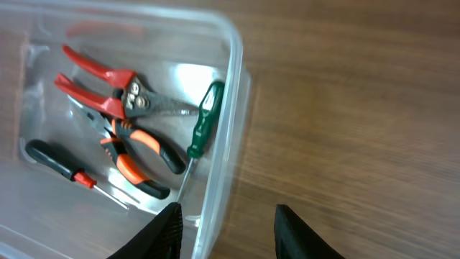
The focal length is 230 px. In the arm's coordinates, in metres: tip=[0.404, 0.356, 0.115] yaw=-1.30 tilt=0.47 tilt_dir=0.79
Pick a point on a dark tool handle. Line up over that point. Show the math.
Dark tool handle: pixel (125, 130)
Going straight down, the gripper lands at: (261, 163)
Gap right in the picture ≈ -0.132 m
Gap up in the picture ≈ 0.029 m
Picture right, in the arm's axes = (cos(yaw), sin(yaw)) = (cos(-1.30), sin(-1.30)) = (0.267, -0.964)
Picture up, in the arm's axes = (-sin(yaw), cos(yaw)) = (0.964, 0.267)
Move = gap right · picture right + gap up · picture up = -0.132 · (0.267, -0.964) + 0.029 · (0.964, 0.267) = (-0.007, 0.135) m
Goal = tip + move = (0.404, 0.356) + (-0.007, 0.135) = (0.397, 0.491) m
Length of the move = √((-0.007)² + 0.135²) = 0.135 m
Lined up to begin with (within 0.02 m)? 0.135 ≥ 0.02, so no
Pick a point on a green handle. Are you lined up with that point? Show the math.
Green handle: pixel (211, 103)
Going straight down, the gripper lands at: (261, 163)
Gap right in the picture ≈ -0.042 m
Gap up in the picture ≈ 0.054 m
Picture right, in the arm's axes = (cos(yaw), sin(yaw)) = (cos(-1.30), sin(-1.30)) = (0.267, -0.964)
Picture up, in the arm's axes = (-sin(yaw), cos(yaw)) = (0.964, 0.267)
Move = gap right · picture right + gap up · picture up = -0.042 · (0.267, -0.964) + 0.054 · (0.964, 0.267) = (0.041, 0.055) m
Goal = tip + move = (0.404, 0.356) + (0.041, 0.055) = (0.445, 0.411) m
Length of the move = √(0.041² + 0.055²) = 0.069 m
Lined up (within 0.02 m)? 0.069 ≥ 0.02, so no
